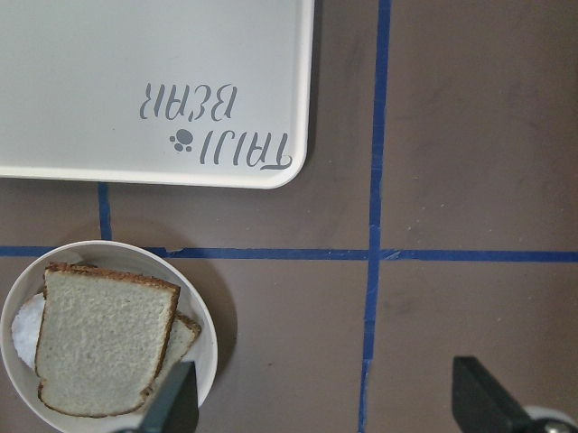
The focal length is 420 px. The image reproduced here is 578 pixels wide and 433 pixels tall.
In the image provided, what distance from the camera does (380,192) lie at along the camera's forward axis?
0.368 metres

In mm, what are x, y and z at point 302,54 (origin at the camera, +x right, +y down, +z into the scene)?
(10, -133, 344)

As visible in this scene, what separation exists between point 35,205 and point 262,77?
23.6 centimetres

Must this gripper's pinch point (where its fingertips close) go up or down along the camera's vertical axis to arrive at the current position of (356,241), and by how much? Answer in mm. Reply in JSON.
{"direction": "up", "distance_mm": 35}

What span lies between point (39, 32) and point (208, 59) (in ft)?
0.477

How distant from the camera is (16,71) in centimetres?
35.9

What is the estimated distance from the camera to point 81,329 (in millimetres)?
354

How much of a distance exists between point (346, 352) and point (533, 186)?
0.223 m

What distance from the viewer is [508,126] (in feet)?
1.163

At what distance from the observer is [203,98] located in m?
0.358

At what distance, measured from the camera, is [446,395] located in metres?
0.401

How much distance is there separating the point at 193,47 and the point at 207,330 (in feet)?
0.812

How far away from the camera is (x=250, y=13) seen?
34.5 centimetres

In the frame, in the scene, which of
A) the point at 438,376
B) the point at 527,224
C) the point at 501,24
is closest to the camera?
the point at 501,24

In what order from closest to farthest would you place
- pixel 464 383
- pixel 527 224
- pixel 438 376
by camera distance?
pixel 464 383 < pixel 527 224 < pixel 438 376

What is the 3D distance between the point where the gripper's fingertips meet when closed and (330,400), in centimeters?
27.5

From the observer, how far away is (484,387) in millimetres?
122

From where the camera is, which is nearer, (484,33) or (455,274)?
(484,33)

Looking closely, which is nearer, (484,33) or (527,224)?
(484,33)

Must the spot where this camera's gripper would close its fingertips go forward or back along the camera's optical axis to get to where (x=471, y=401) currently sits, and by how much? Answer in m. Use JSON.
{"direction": "back", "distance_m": 0.031}

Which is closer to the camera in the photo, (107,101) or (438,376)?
(107,101)

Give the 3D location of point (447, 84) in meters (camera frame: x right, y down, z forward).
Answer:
(0.131, -0.110, 0.350)

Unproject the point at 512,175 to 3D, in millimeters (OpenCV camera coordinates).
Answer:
(191, -36, 362)

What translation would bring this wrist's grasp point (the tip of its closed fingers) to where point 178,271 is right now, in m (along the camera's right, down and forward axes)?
(-0.108, -0.010, 0.199)

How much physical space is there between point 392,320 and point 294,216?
0.438 ft

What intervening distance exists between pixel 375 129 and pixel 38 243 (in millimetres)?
323

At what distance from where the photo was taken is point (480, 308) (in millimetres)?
384
